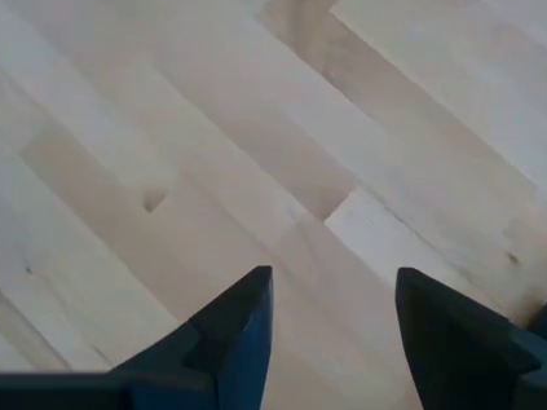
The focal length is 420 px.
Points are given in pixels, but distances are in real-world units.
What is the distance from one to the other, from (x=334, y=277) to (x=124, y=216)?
18.9 cm

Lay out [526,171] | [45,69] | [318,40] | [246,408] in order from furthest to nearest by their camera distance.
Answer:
[45,69]
[318,40]
[526,171]
[246,408]

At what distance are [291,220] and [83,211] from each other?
7.29 inches

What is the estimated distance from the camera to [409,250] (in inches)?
13.28

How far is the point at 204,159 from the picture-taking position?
1.216ft

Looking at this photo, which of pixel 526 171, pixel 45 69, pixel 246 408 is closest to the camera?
pixel 246 408

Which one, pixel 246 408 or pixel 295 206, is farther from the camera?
pixel 295 206

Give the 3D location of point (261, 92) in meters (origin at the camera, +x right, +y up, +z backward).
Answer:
(-0.010, 0.098, -0.370)

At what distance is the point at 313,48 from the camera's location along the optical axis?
0.37 meters

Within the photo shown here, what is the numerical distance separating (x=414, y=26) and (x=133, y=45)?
0.824 feet

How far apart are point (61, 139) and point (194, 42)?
14.9 centimetres

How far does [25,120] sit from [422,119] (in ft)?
1.17

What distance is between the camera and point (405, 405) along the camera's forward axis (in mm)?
324

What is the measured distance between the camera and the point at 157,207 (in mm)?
372

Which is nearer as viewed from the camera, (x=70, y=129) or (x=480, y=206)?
(x=480, y=206)

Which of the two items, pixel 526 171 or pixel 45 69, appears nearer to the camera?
pixel 526 171

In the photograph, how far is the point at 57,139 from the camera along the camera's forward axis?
39.2 centimetres

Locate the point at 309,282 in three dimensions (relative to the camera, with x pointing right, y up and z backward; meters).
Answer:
(0.030, -0.064, -0.346)

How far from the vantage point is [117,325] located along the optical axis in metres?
0.36

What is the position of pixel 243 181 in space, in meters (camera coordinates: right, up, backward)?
(-0.025, 0.020, -0.364)

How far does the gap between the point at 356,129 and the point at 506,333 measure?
303 mm

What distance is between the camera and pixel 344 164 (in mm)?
353

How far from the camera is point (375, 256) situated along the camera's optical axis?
1.118 ft
